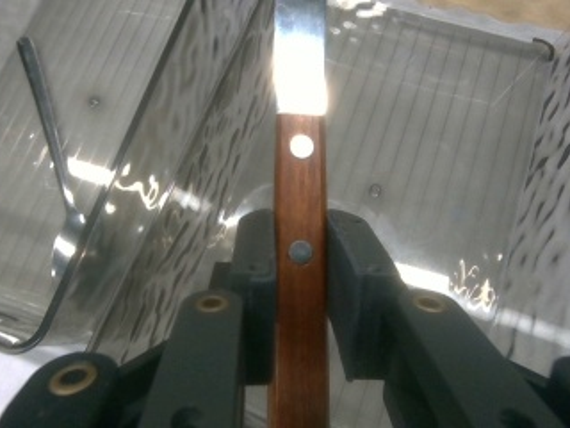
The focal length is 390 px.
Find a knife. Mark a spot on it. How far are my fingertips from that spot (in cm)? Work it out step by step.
Where the fingertips would meet: at (295, 236), depth ~ 11.2 cm
Knife: at (298, 395), depth ~ 8.6 cm
Ahead = object depth - fingertip depth = 8.6 - 11.2 = -2.6 cm
Right of the fingertips ~ -0.1 cm
Down from the fingertips ~ 3.4 cm
Total distance = sqrt(ahead**2 + right**2 + down**2) = sqrt((-2.6)**2 + (-0.1)**2 + 3.4**2) = 4.3 cm
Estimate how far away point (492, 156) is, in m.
0.217
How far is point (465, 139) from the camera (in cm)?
22.1
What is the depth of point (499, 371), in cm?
5.1
